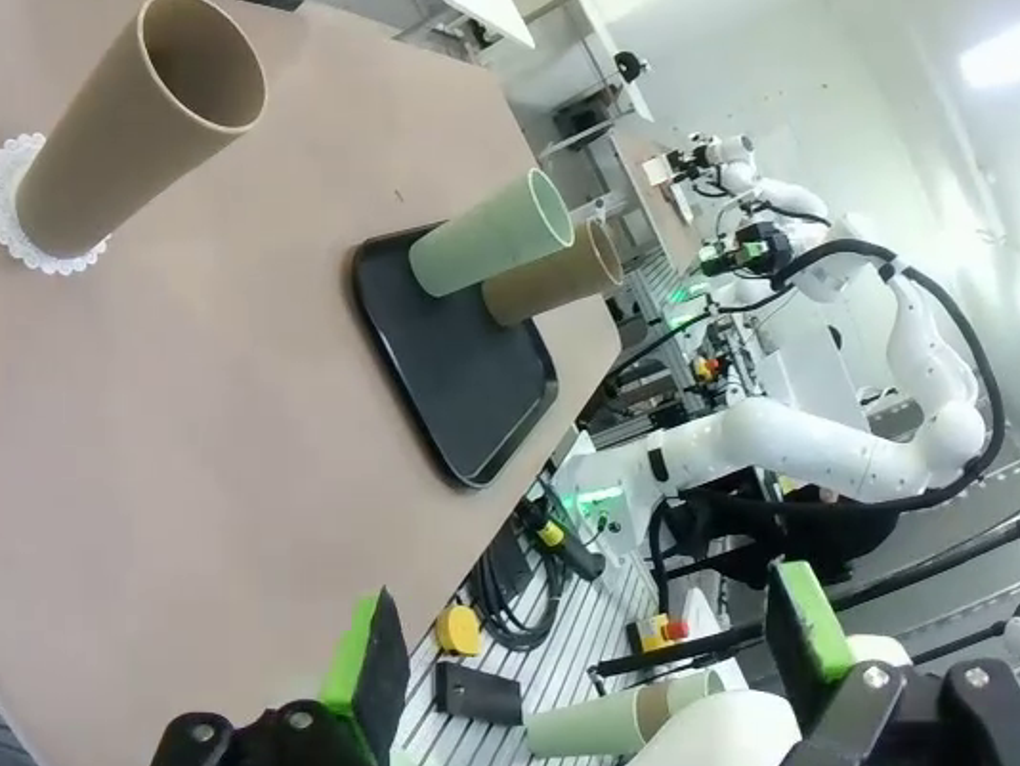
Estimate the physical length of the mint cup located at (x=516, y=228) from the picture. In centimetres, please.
17.3

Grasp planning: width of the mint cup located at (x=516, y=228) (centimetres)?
6.8

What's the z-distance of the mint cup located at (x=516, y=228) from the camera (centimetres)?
64.8

